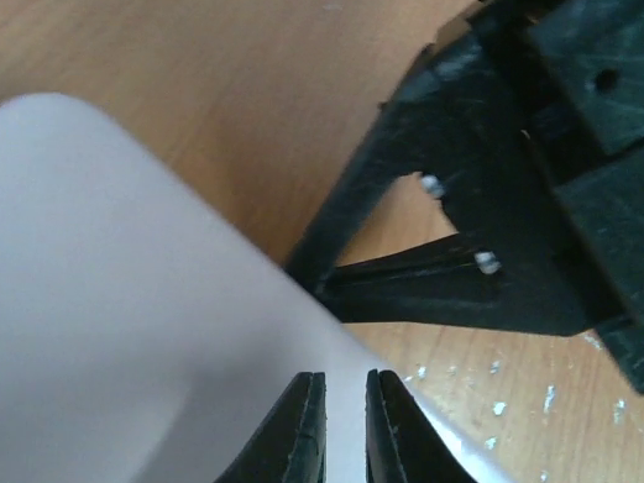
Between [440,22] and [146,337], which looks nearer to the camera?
[146,337]

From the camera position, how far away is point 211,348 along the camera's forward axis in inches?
4.20

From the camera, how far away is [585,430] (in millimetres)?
183

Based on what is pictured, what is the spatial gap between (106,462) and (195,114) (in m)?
0.10

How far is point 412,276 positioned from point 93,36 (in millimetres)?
120

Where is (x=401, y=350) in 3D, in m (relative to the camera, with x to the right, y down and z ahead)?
(0.026, 0.036, 0.161)

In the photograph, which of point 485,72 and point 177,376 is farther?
point 177,376

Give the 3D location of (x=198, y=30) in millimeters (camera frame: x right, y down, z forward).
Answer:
(-42, -72, 163)

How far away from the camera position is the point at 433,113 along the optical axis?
8.9 cm

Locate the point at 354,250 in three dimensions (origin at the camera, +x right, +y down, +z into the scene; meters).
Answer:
(0.011, 0.003, 0.164)

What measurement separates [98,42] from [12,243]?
8.1 cm

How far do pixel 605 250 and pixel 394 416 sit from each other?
4.0cm

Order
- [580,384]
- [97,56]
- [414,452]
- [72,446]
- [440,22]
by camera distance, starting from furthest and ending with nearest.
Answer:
[440,22] > [580,384] > [97,56] > [72,446] > [414,452]

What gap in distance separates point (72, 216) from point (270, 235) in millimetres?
63

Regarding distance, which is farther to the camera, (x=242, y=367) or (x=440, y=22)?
(x=440, y=22)

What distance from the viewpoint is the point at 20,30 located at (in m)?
0.14

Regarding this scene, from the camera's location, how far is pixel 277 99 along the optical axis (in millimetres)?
168

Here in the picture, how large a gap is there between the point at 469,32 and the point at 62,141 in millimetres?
86

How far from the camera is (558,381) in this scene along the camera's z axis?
0.602 feet

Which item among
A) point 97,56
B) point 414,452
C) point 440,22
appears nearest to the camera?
point 414,452

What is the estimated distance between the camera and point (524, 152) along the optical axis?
0.09 meters

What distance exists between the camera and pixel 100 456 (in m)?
0.09

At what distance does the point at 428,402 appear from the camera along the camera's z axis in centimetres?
14.6
